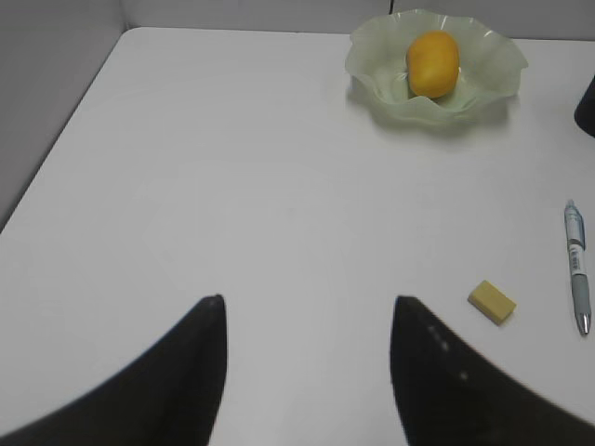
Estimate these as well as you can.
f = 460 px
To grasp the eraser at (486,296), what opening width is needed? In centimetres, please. I'd estimate 2.2 centimetres.
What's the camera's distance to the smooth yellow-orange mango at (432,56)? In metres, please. It's 0.553 metres away.
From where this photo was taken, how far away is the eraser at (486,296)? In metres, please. Looks like 0.384 metres.
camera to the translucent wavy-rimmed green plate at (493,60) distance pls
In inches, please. It's about 22.7 inches away.
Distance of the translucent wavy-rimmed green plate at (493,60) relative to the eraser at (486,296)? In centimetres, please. Approximately 33.3 centimetres.
